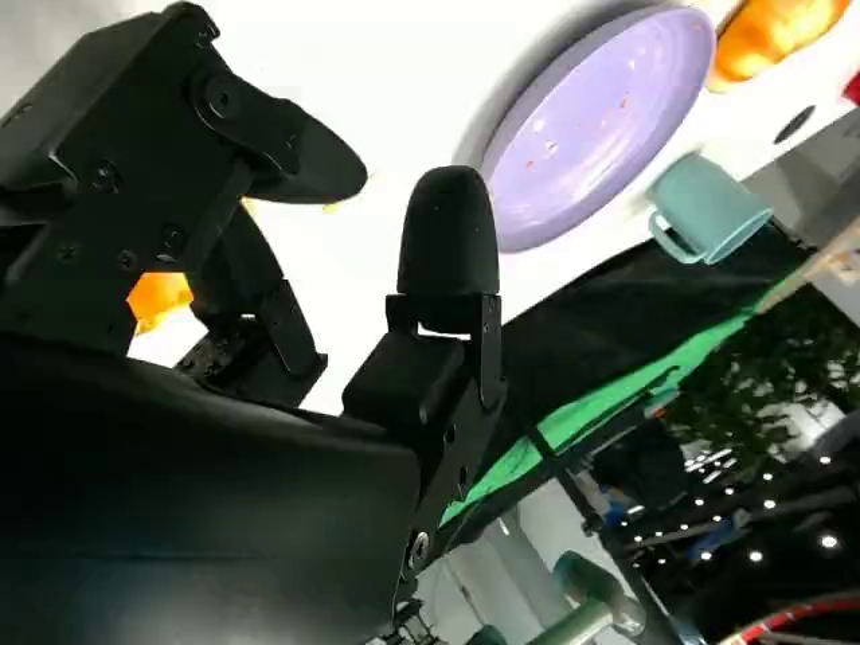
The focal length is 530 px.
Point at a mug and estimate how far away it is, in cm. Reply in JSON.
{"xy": [706, 207], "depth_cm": 52.3}
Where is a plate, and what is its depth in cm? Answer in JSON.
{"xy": [605, 121], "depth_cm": 37.3}
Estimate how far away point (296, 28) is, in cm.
20.8
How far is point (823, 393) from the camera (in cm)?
321.7
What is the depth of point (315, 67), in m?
0.224
